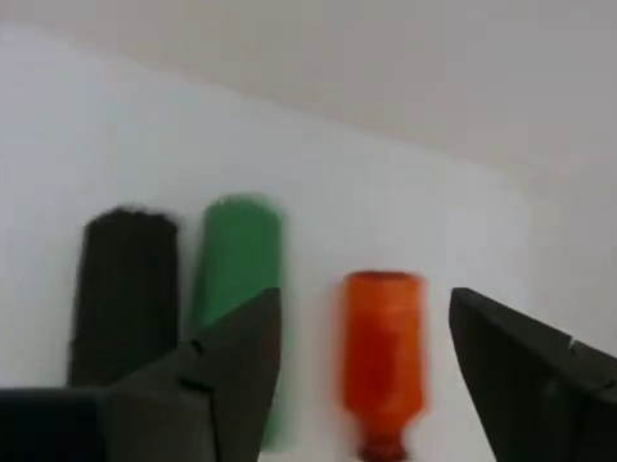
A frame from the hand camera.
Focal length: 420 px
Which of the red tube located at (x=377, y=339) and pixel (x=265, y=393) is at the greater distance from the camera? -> red tube located at (x=377, y=339)
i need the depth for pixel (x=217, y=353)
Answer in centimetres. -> 6.9
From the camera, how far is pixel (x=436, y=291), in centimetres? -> 23.7
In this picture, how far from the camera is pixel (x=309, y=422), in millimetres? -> 202
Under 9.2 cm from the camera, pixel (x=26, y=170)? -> nope
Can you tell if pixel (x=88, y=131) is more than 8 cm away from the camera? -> yep
